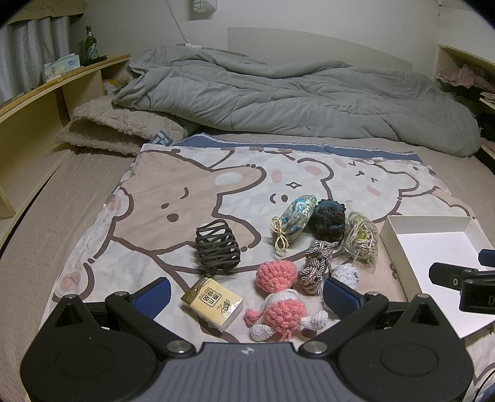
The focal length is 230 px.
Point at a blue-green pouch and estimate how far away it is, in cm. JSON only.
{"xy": [295, 220], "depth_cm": 37.1}
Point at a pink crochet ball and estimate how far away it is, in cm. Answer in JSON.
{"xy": [276, 274], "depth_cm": 31.7}
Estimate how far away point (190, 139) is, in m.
0.64
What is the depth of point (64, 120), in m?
0.80
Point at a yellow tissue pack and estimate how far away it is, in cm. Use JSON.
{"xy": [212, 301], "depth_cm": 30.5}
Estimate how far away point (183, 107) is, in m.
0.67
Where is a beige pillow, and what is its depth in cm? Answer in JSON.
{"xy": [114, 130], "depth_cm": 63.0}
